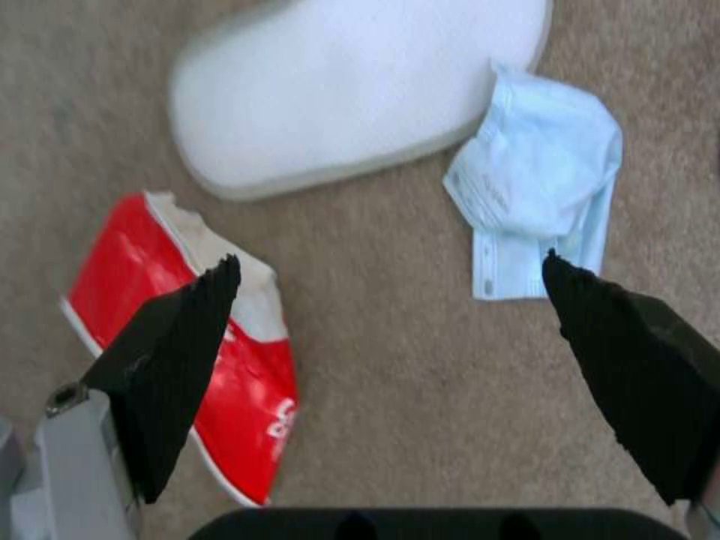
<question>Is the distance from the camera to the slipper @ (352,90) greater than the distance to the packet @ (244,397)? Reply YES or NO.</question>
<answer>YES</answer>
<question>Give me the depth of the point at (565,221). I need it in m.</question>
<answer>Approximately 0.234 meters</answer>
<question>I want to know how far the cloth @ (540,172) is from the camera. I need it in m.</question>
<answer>Approximately 0.235 meters</answer>
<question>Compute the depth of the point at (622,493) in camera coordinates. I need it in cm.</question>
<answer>Approximately 23.0 centimeters</answer>
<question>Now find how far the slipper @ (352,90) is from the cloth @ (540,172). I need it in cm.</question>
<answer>Approximately 12.9 centimeters</answer>
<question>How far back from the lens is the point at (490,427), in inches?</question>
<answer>Approximately 9.4 inches</answer>
